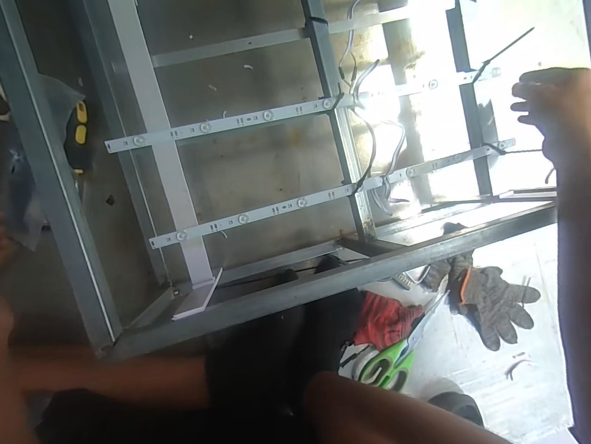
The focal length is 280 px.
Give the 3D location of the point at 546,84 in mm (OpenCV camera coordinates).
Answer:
(284, -155, 322)

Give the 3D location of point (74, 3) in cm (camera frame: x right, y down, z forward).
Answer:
(-29.9, -29.5, 38.6)

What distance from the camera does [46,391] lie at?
32.0 cm

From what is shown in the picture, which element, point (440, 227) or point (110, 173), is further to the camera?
point (440, 227)

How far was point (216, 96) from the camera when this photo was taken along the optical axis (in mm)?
446

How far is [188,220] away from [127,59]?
0.194 metres

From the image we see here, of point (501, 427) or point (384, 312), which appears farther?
point (501, 427)

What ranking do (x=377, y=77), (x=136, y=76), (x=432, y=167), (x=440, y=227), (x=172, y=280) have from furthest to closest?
(x=440, y=227)
(x=377, y=77)
(x=172, y=280)
(x=432, y=167)
(x=136, y=76)

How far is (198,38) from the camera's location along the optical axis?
1.419 ft

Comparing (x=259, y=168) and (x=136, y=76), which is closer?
(x=136, y=76)

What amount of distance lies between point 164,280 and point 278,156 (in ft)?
0.860

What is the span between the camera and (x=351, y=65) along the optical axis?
0.402 meters

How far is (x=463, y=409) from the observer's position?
0.509 m

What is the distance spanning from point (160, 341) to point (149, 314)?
6.9cm

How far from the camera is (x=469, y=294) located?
0.500 m

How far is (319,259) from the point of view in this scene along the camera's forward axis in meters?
0.489

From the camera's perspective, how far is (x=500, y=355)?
54.8cm

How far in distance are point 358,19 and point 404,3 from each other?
0.282 feet

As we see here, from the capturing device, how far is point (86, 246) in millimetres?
245

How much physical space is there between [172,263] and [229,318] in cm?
21.0

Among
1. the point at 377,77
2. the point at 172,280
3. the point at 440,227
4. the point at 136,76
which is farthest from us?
the point at 440,227

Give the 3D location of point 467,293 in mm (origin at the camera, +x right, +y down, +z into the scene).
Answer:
(302, 125, 500)

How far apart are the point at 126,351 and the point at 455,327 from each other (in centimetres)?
53.5
